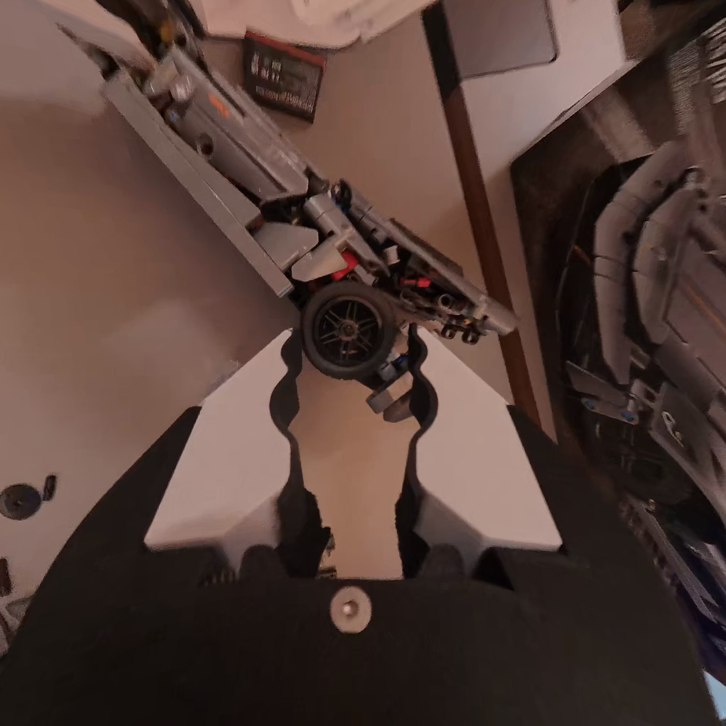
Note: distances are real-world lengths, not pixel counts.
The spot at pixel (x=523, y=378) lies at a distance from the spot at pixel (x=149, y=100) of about 0.312 m.
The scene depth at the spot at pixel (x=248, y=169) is 0.145 m.
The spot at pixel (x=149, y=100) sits 0.140 m from the camera.
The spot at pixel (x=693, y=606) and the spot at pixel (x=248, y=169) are 0.371 m apart.
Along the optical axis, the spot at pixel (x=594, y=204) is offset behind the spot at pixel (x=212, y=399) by 0.143 m.
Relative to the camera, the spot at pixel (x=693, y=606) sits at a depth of 0.238 m.
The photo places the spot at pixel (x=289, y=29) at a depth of 0.251 m.
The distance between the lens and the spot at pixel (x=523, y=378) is 0.318 m.
